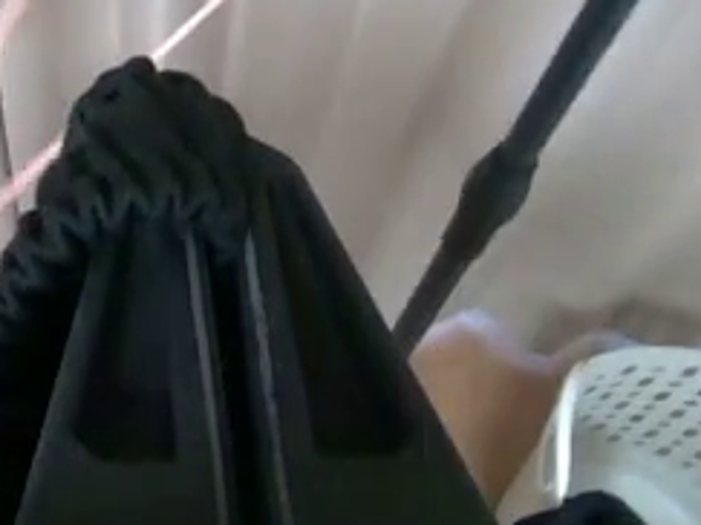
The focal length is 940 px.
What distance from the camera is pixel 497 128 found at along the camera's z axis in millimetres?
998

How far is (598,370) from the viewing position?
109.1cm

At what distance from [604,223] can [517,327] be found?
300mm

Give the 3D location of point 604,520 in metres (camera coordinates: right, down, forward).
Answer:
(0.229, 0.239, 0.962)

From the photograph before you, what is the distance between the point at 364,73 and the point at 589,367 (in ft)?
1.33

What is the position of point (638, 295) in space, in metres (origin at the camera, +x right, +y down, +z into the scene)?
(0.348, 0.039, 1.273)

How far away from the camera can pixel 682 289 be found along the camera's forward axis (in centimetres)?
125.1

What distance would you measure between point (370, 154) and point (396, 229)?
0.19 metres

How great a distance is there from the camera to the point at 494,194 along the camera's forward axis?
1.775 ft

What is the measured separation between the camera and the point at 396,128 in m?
1.04

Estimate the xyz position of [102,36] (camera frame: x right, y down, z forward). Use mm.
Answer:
(-229, -213, 856)

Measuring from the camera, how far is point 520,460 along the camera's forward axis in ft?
4.45

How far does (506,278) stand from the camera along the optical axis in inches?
51.01

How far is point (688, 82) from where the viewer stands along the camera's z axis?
0.92 meters

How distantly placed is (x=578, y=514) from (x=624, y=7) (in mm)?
644

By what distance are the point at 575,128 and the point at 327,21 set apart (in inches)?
11.11

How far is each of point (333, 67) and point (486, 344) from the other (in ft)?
2.21

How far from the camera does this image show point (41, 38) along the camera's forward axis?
2.779ft
